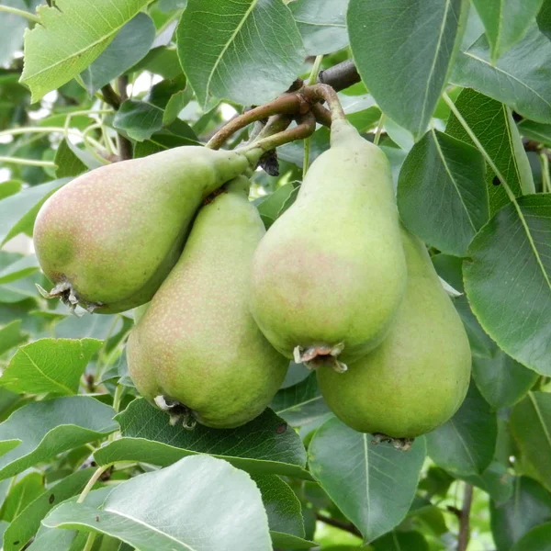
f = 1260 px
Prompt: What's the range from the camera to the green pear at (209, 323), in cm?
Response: ~42 cm

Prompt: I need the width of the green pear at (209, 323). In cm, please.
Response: ~5 cm

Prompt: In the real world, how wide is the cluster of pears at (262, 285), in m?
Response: ~0.15 m

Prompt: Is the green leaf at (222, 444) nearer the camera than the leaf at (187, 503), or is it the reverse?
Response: the leaf

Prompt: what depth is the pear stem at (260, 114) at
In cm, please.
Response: ~48 cm

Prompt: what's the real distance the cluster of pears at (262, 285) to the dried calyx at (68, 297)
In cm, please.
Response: ~8 cm

